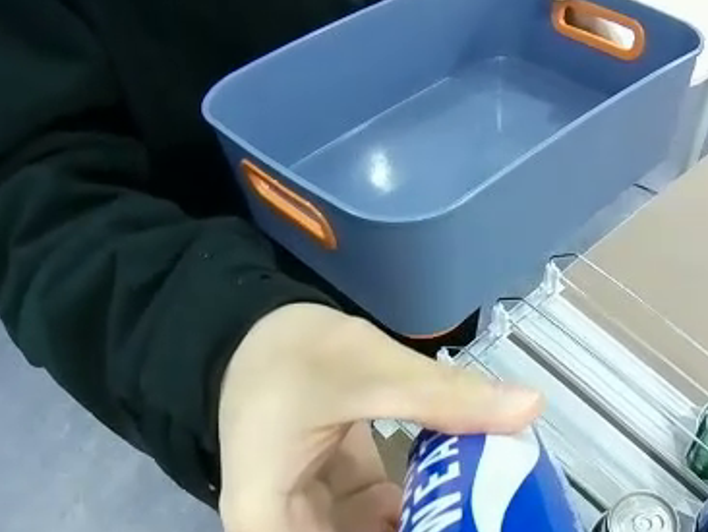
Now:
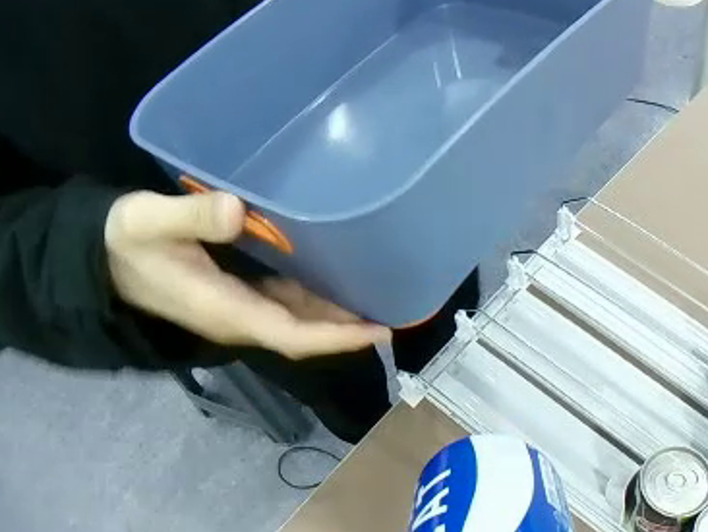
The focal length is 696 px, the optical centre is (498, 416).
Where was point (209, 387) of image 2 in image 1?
hidden
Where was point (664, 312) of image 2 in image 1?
[638, 370]
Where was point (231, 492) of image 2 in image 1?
[181, 517]
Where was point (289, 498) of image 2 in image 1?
hidden
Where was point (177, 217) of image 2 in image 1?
moved
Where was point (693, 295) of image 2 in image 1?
[667, 357]
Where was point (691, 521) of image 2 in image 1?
out of view
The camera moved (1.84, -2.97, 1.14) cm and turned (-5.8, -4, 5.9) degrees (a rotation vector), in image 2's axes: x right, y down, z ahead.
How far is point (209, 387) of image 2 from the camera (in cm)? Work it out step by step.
Match in image 1: hidden, so can't triangulate
Depth by eye ≈ 161.6 cm
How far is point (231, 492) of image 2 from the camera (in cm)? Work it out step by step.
Match in image 1: (181, 517)
Lens distortion: too large to triangulate
Depth by eye ≈ 155.5 cm
